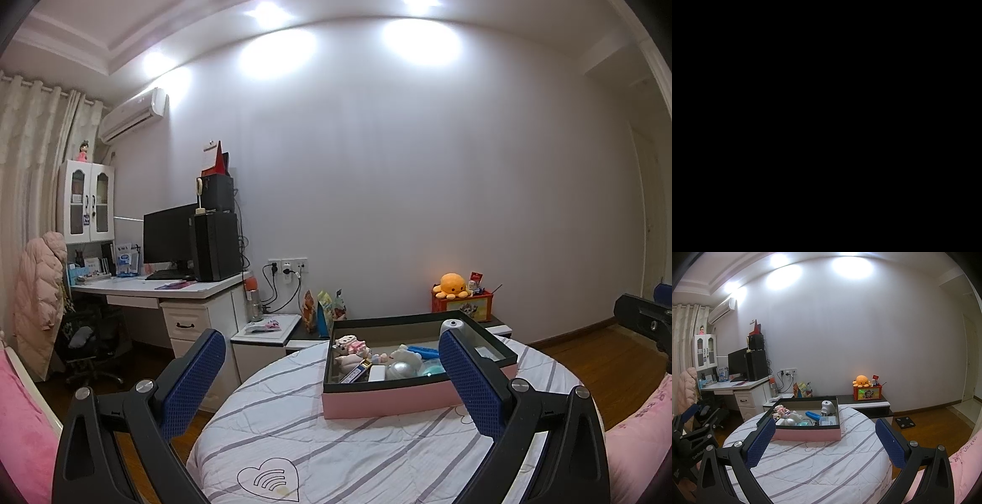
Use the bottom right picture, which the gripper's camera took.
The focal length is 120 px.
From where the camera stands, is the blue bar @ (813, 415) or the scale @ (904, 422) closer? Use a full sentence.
Of the two, the blue bar @ (813, 415) and the scale @ (904, 422), the one nearest the camera is the blue bar.

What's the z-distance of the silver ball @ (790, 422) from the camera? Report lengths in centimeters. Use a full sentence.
Along the camera's viewing axis, the silver ball @ (790, 422) is 38.6cm out.

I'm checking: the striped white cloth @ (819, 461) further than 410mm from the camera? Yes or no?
no

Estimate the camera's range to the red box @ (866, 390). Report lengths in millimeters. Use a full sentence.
The distance from the camera to the red box @ (866, 390) is 1303mm.

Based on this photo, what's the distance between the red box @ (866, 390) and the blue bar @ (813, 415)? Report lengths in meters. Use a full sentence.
The segment joining the red box @ (866, 390) and the blue bar @ (813, 415) has a length of 0.990m.

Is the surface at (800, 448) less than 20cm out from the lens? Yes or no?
no

